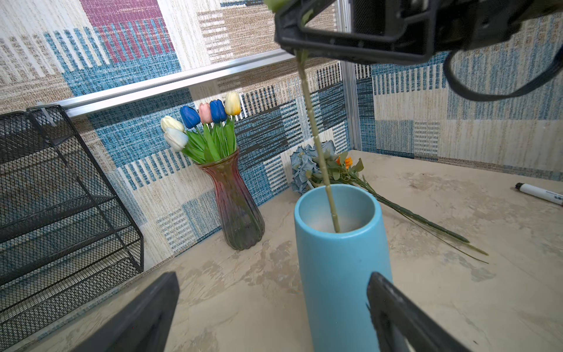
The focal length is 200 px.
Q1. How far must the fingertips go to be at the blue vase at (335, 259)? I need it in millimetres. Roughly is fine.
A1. 68 millimeters.

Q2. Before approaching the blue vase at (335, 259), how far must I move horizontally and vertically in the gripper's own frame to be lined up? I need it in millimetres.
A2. Right 46 millimeters, down 31 millimeters.

